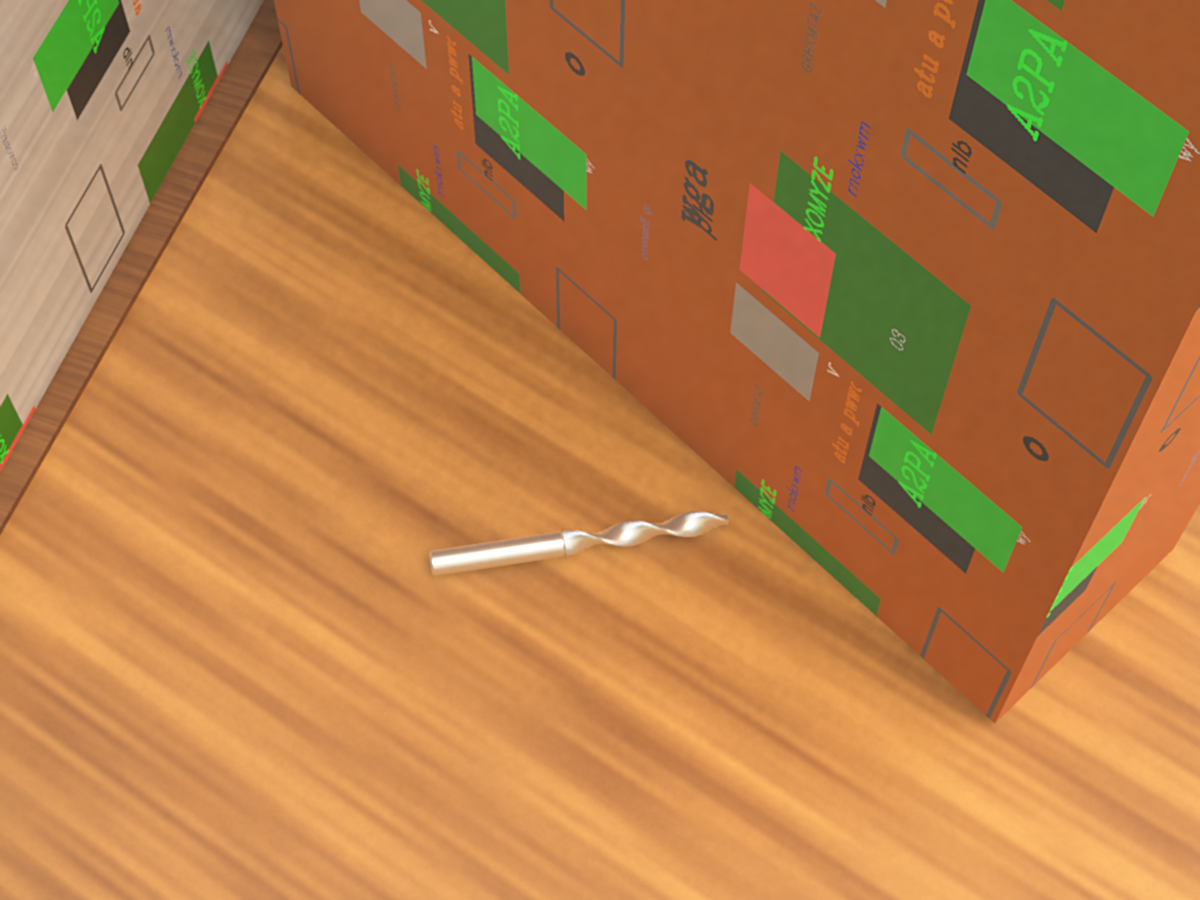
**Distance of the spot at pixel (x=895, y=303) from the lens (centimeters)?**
About 30.6 cm

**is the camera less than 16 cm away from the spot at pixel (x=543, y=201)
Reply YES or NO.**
NO

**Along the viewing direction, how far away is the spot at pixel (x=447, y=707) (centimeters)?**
About 37.7 cm

